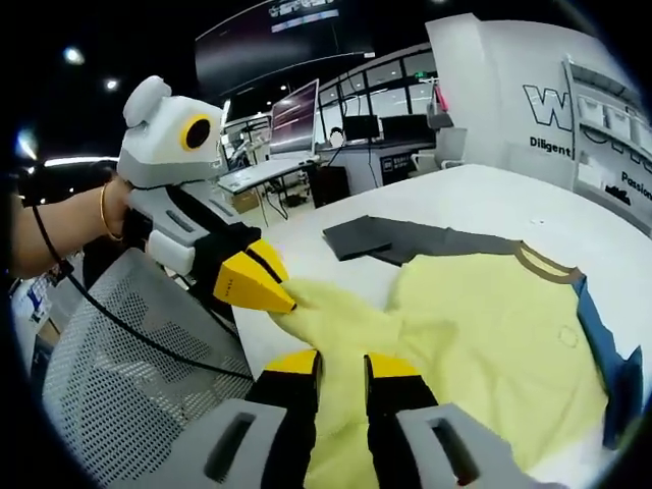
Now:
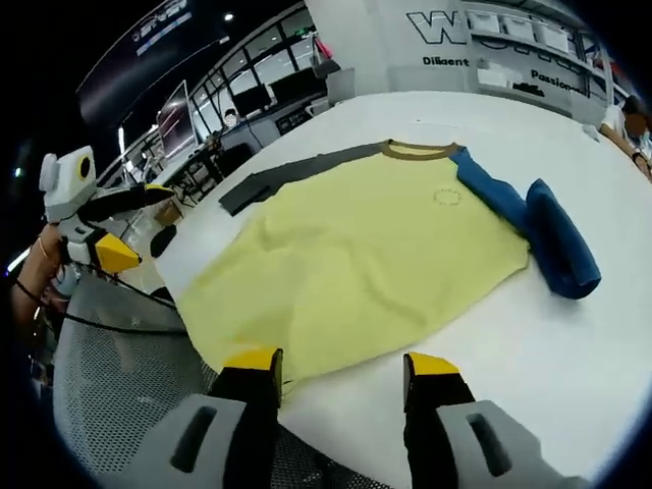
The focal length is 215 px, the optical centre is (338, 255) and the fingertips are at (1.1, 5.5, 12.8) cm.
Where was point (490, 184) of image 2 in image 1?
[600, 331]
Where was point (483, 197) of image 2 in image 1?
[592, 343]
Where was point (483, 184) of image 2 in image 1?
[595, 329]
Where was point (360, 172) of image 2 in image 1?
[493, 271]
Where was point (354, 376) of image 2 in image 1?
out of view
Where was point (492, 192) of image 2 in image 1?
[600, 340]
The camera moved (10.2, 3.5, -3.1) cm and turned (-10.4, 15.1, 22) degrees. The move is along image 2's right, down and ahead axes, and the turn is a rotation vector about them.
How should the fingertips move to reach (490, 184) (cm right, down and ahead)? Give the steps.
In image 1: (600, 331)
Lens distortion: too large to triangulate
Depth ≈ 20.0 cm
Right of the camera ≈ 18.2 cm
Down from the camera ≈ -8.4 cm
From the fingertips = (right, down, depth) - fingertips = (18.2, -8.4, 20.0) - (1.1, 5.5, 12.8) = (17.1, -13.9, 7.2) cm
Between the fingers? no
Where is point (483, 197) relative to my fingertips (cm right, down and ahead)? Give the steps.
In image 1: (592, 343)
Lens distortion: too large to triangulate
Depth ≈ 19.9 cm
Right of the camera ≈ 16.6 cm
Down from the camera ≈ -6.7 cm
From the fingertips = (right, down, depth) - fingertips = (16.6, -6.7, 19.9) - (1.1, 5.5, 12.8) = (15.5, -12.2, 7.1) cm
Between the fingers? no
